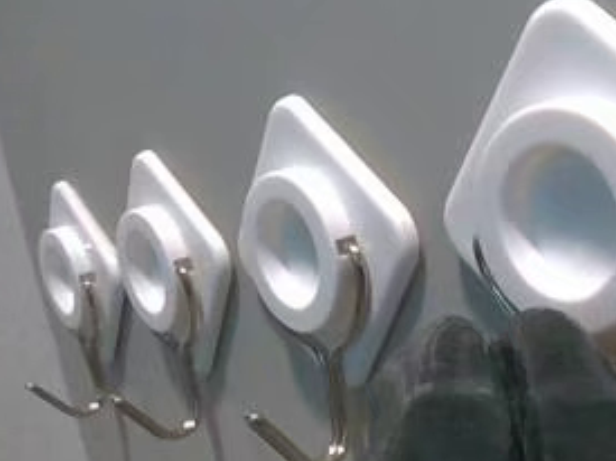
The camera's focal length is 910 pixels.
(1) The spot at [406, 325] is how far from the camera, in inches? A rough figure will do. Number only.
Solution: 6
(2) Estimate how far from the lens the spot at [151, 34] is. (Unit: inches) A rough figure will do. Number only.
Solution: 8
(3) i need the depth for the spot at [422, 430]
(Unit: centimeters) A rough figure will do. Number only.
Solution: 7
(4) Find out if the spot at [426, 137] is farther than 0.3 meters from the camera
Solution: no
